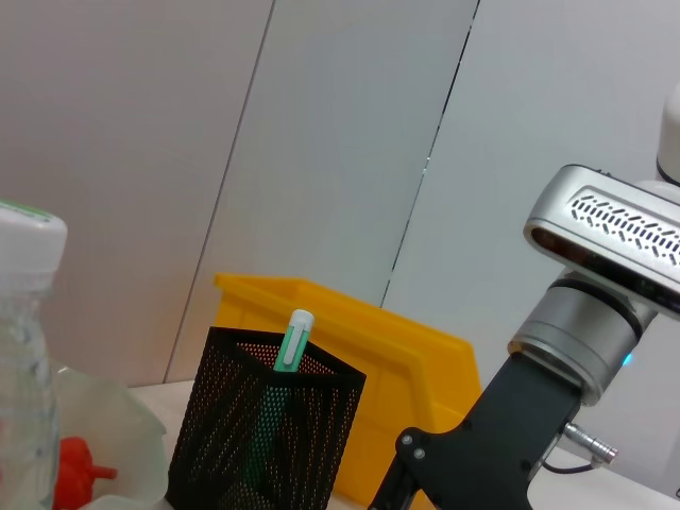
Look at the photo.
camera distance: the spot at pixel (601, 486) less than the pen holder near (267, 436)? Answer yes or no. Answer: no
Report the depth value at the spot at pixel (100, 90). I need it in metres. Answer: 0.449 metres
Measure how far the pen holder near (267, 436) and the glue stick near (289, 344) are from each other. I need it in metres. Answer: 0.073 metres
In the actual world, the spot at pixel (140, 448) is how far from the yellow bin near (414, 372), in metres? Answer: 0.187 metres
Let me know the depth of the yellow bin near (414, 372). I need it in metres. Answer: 0.443 metres
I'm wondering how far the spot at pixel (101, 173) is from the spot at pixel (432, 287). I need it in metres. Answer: 0.551 metres
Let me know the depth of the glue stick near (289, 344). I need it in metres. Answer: 0.412 metres
